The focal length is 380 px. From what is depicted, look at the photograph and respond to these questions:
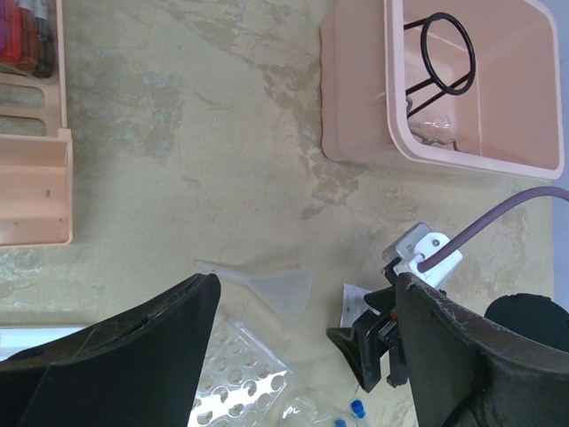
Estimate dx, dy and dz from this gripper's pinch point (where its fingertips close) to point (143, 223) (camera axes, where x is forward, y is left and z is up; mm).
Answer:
(193, 127, 17)

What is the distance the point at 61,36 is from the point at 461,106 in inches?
19.41

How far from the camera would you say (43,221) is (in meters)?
0.304

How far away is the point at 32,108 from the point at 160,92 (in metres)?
0.096

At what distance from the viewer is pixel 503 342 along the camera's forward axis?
0.248ft

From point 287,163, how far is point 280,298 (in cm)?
14.3

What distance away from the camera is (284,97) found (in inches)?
16.37

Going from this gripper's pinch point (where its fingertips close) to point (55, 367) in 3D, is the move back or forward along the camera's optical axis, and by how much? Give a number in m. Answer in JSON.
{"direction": "back", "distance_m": 0.085}

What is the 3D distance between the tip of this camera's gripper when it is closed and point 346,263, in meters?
0.303

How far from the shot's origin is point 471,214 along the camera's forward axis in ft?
1.851

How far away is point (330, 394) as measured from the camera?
1.377 ft

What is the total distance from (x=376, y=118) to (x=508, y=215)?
1.400 feet

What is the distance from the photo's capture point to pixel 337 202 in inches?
17.39

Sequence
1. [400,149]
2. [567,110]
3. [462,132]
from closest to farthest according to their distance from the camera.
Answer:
[400,149]
[462,132]
[567,110]

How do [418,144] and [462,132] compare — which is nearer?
[418,144]

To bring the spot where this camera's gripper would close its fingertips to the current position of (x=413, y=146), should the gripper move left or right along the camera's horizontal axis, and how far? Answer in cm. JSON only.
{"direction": "right", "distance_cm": 9.7}

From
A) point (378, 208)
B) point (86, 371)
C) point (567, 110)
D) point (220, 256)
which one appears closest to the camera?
point (86, 371)

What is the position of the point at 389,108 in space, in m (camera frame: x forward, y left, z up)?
(0.301, -0.085, 0.085)

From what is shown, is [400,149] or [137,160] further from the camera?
[137,160]

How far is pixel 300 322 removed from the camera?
1.335 ft

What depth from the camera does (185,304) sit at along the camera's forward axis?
117 mm

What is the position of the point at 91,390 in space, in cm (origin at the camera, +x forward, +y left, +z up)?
(7.2, 3.4, -3.2)

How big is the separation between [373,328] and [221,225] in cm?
17.0

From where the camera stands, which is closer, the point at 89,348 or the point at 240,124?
the point at 89,348

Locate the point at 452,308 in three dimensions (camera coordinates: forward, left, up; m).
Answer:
(0.099, -0.045, -0.026)

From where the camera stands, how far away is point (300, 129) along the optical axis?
42.3 cm

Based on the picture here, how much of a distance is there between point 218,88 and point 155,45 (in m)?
0.064
